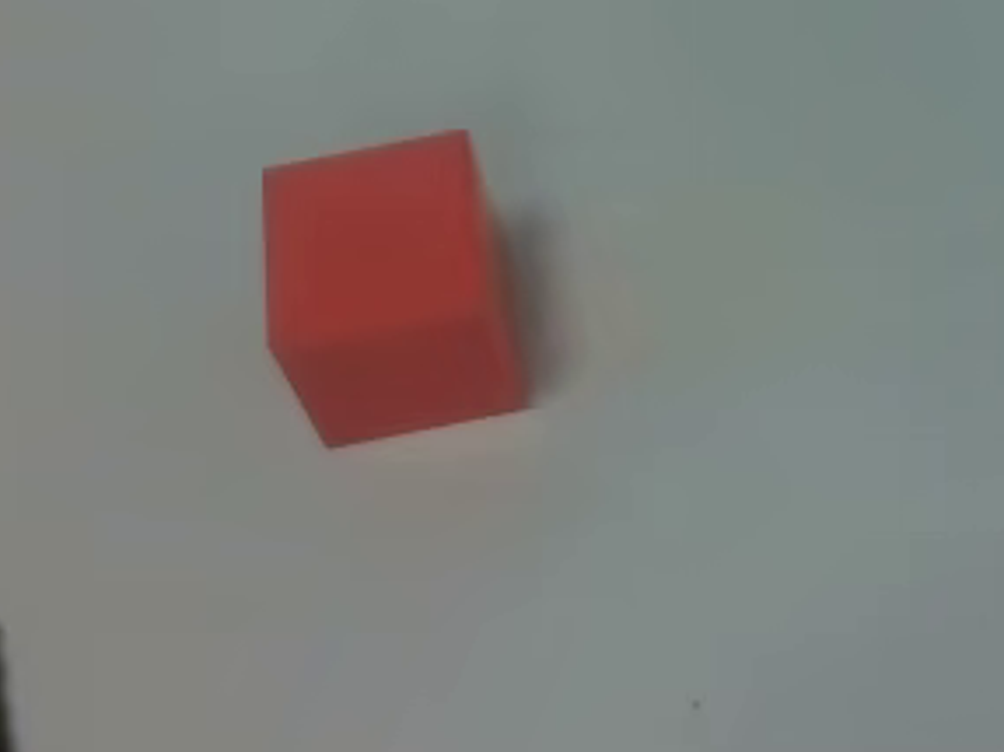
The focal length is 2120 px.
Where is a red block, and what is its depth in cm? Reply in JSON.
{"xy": [386, 285], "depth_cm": 37.3}
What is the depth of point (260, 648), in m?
0.38
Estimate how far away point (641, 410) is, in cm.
40.3
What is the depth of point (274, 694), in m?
0.38
